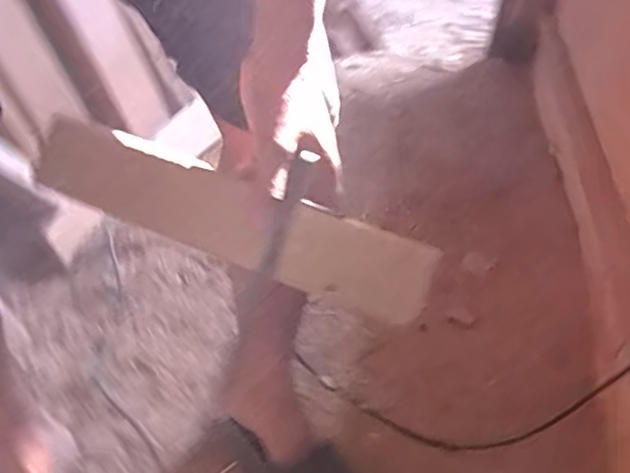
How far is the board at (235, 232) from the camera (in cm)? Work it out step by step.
Edges: (40, 148), (428, 291)
Physical size ≈ 31.8 cm
Size in the image = √((428 − 40)² + (291 − 148)²) = 414 px
Focal length ≈ 650 px
Depth = focal length × physical size ÷ size in the image = 650 × 31.8 ÷ 414 = 49.9 cm
